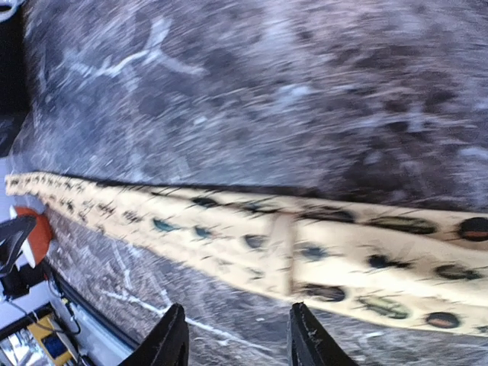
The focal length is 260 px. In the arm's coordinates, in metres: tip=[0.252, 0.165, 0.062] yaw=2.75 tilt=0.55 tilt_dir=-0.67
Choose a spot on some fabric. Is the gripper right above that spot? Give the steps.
Fabric: pixel (400, 267)
Where the gripper would land: (279, 264)
Offset right in the image ≈ 0.059 m
Offset up in the image ≈ 0.012 m
Image right, in the arm's axes = (cos(yaw), sin(yaw)) = (cos(2.75), sin(2.75)) = (-0.924, 0.382)
Image up, in the arm's axes = (-sin(yaw), cos(yaw)) = (-0.382, -0.924)
Move = offset right * image right + offset up * image up = 0.059 * (-0.924, 0.382) + 0.012 * (-0.382, -0.924) = (-0.059, 0.011) m
Goal = tip + move = (0.252, 0.165) + (-0.059, 0.011) = (0.193, 0.176) m
Distance to move = sqrt((-0.059)^2 + 0.011^2) = 0.060 m
Lined up (within 0.02 m)? 0.060 >= 0.02, so no
